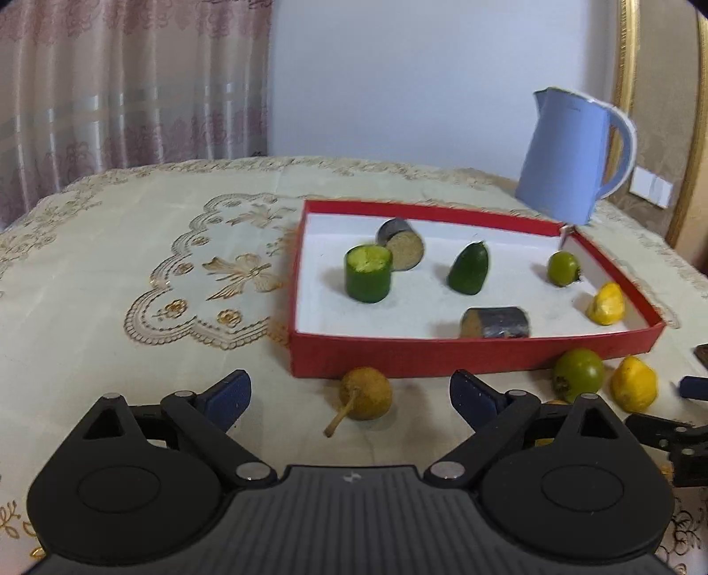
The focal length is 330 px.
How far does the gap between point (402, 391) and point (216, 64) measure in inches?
47.38

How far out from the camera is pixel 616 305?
22.9 cm

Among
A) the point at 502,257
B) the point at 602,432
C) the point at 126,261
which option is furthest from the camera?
the point at 502,257

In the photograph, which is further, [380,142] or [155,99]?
[380,142]

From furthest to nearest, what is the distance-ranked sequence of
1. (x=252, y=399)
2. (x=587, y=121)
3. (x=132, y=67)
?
(x=132, y=67)
(x=587, y=121)
(x=252, y=399)

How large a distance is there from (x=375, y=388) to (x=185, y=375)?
4.19 inches

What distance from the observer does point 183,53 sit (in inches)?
27.34

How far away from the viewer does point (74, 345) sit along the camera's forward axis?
0.546 feet

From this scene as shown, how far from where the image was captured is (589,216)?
47.5 cm

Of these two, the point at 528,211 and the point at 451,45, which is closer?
the point at 528,211

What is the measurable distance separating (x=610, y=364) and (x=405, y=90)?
112.3 cm

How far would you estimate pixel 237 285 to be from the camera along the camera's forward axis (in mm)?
240

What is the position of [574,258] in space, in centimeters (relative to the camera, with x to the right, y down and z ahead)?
(21.6, -3.5, 26.9)

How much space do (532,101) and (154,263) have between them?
1.208 meters

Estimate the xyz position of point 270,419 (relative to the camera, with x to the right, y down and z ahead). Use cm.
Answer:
(-4.0, 6.1, 15.1)

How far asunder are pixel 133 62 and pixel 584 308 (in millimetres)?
1090

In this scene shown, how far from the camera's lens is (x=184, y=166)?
52.3 centimetres

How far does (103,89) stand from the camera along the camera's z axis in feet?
1.732

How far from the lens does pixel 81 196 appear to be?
397 millimetres

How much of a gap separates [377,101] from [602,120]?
0.859m

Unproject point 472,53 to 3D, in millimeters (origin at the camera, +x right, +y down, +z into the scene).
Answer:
(410, -820, 853)

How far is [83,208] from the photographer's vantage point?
1.174 ft
